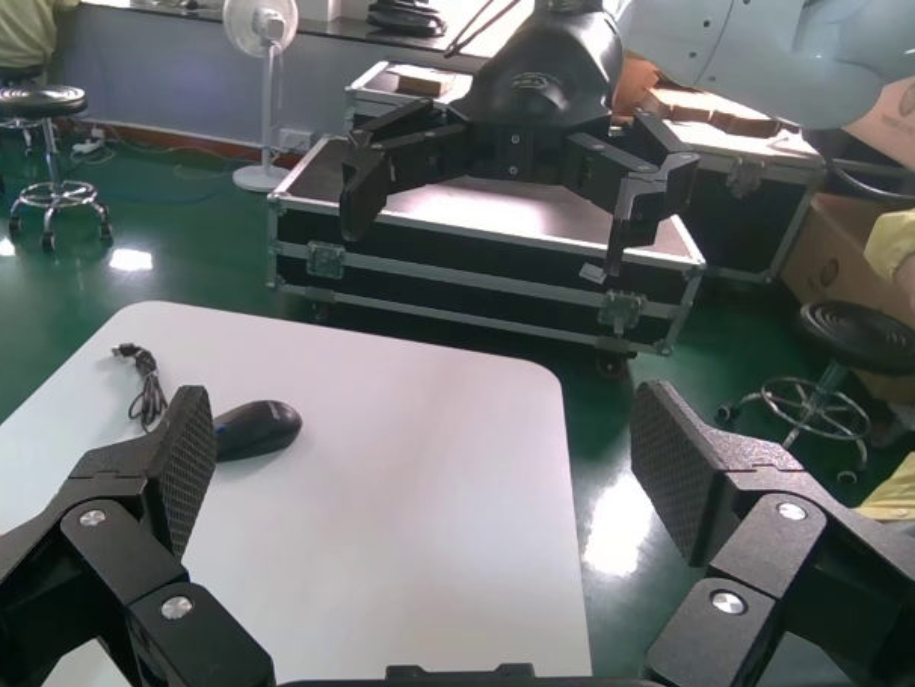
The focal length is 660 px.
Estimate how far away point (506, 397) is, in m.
0.79
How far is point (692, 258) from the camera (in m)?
1.85
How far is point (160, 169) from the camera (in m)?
3.26
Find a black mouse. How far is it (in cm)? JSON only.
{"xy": [255, 431], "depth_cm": 67.5}
